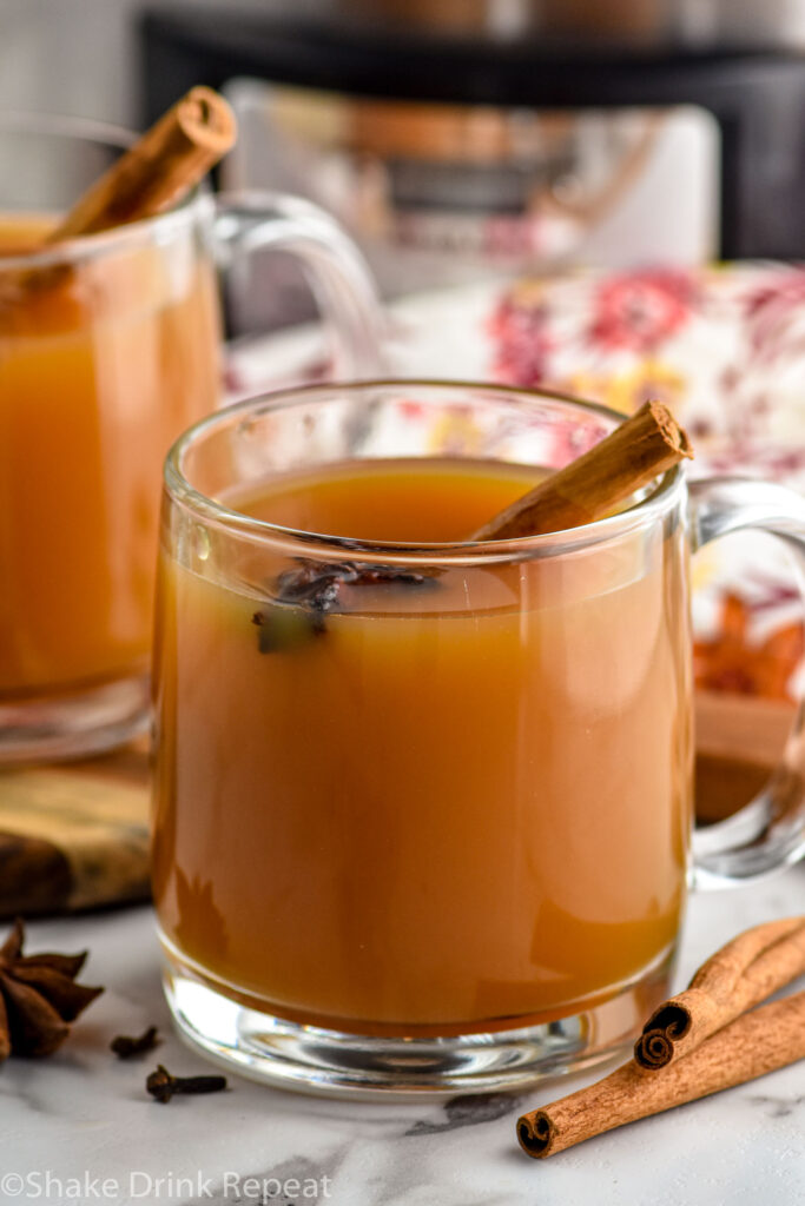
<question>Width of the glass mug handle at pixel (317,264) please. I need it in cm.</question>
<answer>2.7</answer>
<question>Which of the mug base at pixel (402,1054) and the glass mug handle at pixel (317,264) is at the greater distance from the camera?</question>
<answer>glass mug handle</answer>
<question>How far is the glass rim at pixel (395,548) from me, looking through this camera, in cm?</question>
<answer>39.9</answer>
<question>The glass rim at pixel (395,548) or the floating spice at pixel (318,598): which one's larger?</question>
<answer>glass rim</answer>
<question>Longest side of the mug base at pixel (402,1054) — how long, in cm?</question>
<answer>7.2</answer>
